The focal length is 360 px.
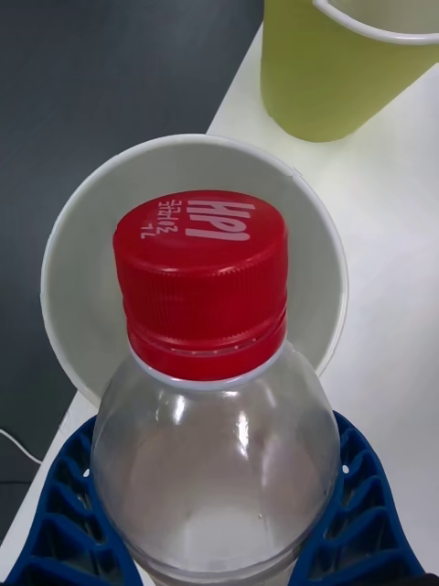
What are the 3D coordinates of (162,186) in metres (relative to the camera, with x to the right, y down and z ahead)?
(-0.047, -0.091, 0.302)

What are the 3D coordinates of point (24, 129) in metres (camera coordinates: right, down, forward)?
(-0.601, -0.512, 1.103)

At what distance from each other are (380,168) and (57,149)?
0.97 meters

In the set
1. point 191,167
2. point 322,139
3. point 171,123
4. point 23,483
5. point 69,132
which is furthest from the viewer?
point 23,483

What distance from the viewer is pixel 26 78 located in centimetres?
110.6

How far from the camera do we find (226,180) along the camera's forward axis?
0.30 m

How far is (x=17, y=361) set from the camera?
3.877 ft

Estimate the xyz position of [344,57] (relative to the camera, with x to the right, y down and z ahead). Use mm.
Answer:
(99, -186, 279)

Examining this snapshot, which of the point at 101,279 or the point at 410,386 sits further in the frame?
the point at 410,386

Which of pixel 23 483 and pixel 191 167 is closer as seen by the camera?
pixel 191 167

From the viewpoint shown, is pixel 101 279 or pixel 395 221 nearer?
pixel 101 279

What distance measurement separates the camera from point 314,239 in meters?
0.27

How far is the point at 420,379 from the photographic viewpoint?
0.48m

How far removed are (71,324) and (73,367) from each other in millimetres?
38

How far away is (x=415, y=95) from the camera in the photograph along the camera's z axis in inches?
18.68

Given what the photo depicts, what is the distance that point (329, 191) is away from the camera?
474 millimetres

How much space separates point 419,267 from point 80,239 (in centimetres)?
42.4

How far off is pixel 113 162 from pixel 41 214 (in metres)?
1.00

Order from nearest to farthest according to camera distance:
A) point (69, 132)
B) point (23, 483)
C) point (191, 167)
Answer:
1. point (191, 167)
2. point (69, 132)
3. point (23, 483)

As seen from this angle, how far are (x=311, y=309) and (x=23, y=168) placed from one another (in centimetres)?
114.0

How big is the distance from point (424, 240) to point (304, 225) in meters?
0.29

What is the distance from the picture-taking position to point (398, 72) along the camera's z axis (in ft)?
0.96

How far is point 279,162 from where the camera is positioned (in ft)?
0.80
